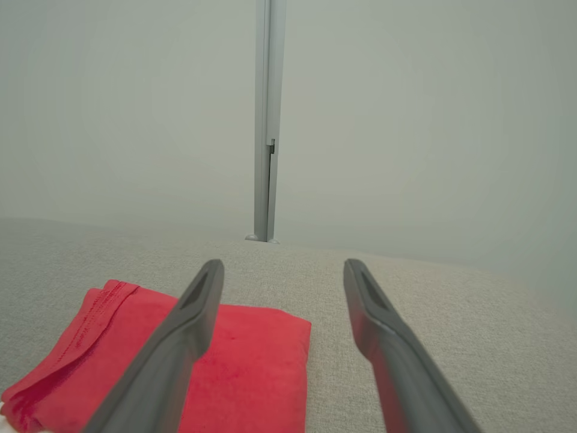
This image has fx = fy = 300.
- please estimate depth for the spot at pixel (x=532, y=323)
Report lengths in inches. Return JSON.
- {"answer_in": 13.3}
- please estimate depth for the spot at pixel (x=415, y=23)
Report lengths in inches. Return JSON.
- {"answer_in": 23.6}
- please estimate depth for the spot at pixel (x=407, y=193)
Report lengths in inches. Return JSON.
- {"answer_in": 27.4}
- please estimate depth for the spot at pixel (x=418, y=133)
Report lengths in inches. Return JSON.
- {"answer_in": 25.8}
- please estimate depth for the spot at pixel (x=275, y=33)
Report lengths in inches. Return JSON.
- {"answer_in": 25.7}
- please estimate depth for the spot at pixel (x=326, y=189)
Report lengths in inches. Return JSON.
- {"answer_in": 28.7}
